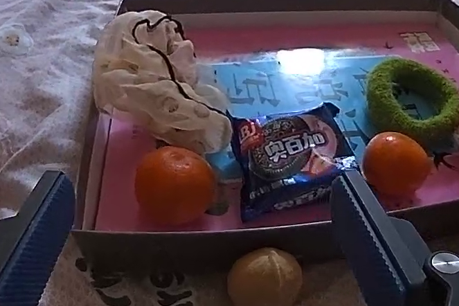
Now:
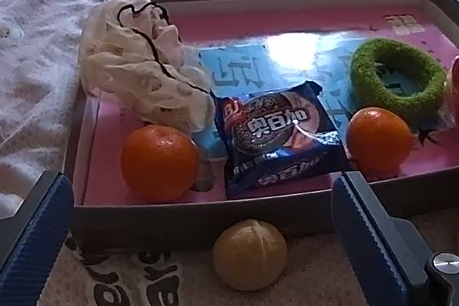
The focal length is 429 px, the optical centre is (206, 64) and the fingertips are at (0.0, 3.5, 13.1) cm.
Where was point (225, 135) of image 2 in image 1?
[241, 157]
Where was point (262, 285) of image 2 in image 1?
out of view
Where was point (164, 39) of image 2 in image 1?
[179, 55]
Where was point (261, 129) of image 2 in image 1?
[278, 153]
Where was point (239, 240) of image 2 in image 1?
[255, 269]
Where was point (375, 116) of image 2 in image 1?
[393, 142]
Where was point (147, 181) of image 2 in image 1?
[161, 204]
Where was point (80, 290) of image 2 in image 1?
out of view
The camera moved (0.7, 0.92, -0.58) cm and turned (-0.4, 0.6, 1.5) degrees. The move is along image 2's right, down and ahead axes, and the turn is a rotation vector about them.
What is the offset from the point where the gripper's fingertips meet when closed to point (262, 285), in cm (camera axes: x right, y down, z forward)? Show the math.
Match in image 1: out of view, so can't triangulate
Estimated depth ≈ 16.7 cm
Right of the camera ≈ 2.4 cm
Down from the camera ≈ 9.6 cm
Offset = (right, down, depth) − fingertips = (2.4, 9.6, 16.7) − (0.0, 3.5, 13.1) = (2.4, 6.1, 3.6) cm
Would closing now pinch that exact spot? no
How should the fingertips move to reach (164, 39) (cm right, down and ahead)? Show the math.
Match in image 1: (179, 55)
Lens distortion: small
Without the rotation = (179, 55) rotated by (0.4, -0.6, -1.5) degrees = (174, 53)
Parallax in y = 53 − 39 = 14 px
Pixels from centre = 53 − 64 = -11 px
Depth = (focal length × move down − pixels from centre × move ahead) / parallax = (429 × 0.92 − (-11) × (-0.58)) / 14 = (394.68 − 6.38) / 14 = 388.3 / 14 = 27.7 cm
Right of the camera = (x − centre x) × depth / focal length = (164 − 206) × 27.7 / 429 = -2.7 cm
Down from the camera = (y − centre y) × depth / focal length = (39 − 64) × 27.7 / 429 = -1.6 cm
Offset = (right, down, depth) − fingertips = (-2.7, -1.6, 27.7) − (0.0, 3.5, 13.1) = (-2.7, -5.1, 14.6) cm
Would closing now pinch that exact spot? no
